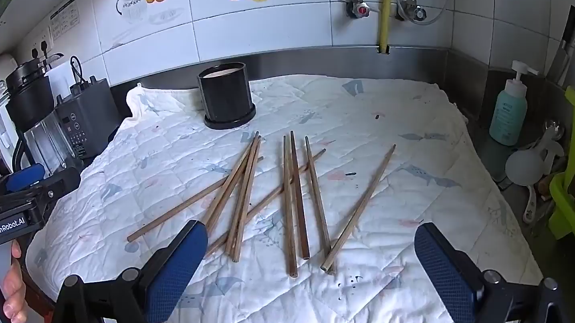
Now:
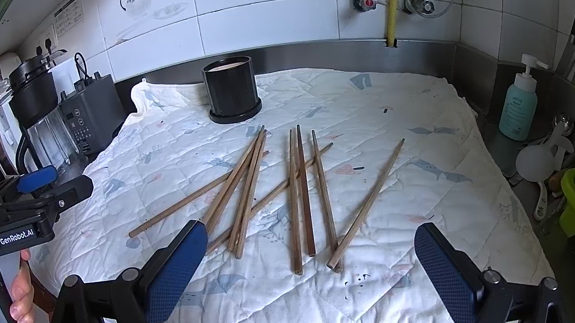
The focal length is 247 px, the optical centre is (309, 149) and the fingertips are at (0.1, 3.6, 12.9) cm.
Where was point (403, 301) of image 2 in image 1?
[394, 302]
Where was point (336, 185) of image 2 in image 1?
[329, 190]
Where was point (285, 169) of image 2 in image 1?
[279, 175]
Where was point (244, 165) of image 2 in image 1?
[239, 170]
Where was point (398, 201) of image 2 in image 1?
[389, 206]
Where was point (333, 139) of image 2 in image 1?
[326, 145]
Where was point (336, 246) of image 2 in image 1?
[329, 249]
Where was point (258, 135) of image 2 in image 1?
[252, 141]
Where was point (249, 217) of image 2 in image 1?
[245, 222]
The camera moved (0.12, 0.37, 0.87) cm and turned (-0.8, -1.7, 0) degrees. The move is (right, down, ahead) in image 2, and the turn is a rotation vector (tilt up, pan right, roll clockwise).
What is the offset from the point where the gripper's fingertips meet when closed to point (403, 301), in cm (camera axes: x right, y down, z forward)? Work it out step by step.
In image 1: (394, 302)
Lens distortion: too large to triangulate
Estimated depth ~ 15.1 cm
Right of the camera ~ 7.1 cm
Down from the camera ~ 11.6 cm
Offset = (right, down, depth) - fingertips = (7.1, 11.6, 15.1) - (0.1, 3.6, 12.9) = (7.0, 8.0, 2.2) cm
Between the fingers? no
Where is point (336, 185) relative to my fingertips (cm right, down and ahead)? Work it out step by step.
In image 1: (329, 190)
Lens distortion: small
Without the rotation = (329, 190) rotated by (0.8, 1.7, 0) degrees = (336, 187)
Disparity in y = 187 - 185 = 2 px, too small to triangulate
Estimated depth ~ 26.9 cm
Right of the camera = (x - centre x) * depth / focal length = (336 - 309) * 26.9 / 247 = 2.9 cm
Down from the camera = (y - centre y) * depth / focal length = (185 - 149) * 26.9 / 247 = 3.9 cm
Offset = (right, down, depth) - fingertips = (2.9, 3.9, 26.9) - (0.1, 3.6, 12.9) = (2.8, 0.3, 14.0) cm
Between the fingers? no
